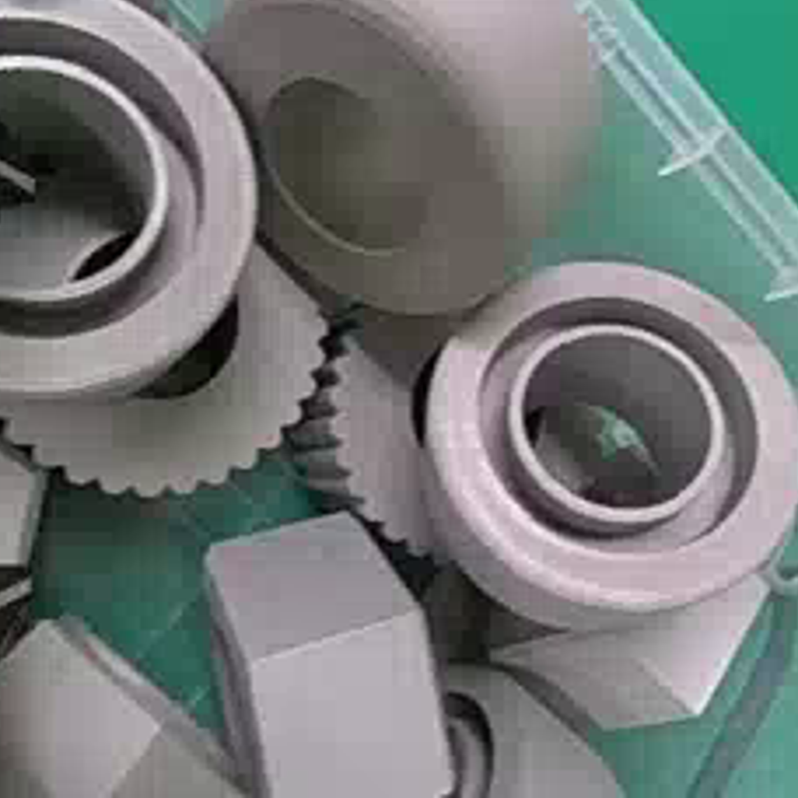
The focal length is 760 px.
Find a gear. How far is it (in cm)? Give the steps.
Location: (162, 439)
Edge pixels: (63, 468), (321, 320)
Span in the image = sqrt((321 - 63)^2 + (468 - 320)^2) = 297 px
Actual span ≈ 8.9 cm
Depth = focal length * actual span / span in the image = 760 * 8.9 / 297 = 22.8 cm
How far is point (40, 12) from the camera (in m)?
0.176
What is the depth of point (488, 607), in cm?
27.8
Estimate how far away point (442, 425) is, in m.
0.199
